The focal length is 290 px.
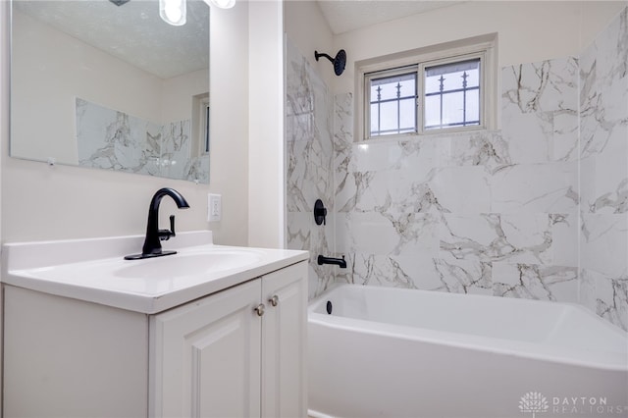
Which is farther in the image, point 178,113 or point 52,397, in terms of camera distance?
point 178,113

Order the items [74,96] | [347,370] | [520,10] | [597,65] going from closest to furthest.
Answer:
[74,96] → [347,370] → [597,65] → [520,10]

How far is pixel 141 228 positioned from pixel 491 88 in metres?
2.30

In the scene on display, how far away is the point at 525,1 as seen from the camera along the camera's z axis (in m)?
1.83

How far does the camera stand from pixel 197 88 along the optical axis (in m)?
1.25

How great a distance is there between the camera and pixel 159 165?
109cm

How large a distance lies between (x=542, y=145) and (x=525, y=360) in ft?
4.56

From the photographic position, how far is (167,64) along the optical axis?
113 cm

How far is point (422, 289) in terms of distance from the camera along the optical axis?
204 centimetres

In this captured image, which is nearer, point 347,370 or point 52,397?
point 52,397

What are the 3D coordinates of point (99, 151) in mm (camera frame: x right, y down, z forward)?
(-658, -176, 885)

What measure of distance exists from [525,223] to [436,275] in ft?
2.11

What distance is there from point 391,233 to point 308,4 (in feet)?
5.46

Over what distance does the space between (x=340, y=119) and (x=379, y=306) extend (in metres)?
1.48

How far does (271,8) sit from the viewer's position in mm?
1548

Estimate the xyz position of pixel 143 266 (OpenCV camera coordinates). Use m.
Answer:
(-0.51, 0.17, 0.86)

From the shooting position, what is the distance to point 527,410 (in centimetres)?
103

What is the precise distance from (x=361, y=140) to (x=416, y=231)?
0.83 metres

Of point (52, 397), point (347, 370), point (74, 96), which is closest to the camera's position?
point (52, 397)

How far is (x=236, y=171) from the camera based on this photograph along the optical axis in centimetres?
150

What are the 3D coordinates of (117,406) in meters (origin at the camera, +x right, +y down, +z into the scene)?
(-0.33, 0.34, 0.49)

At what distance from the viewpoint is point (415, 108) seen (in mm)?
2270
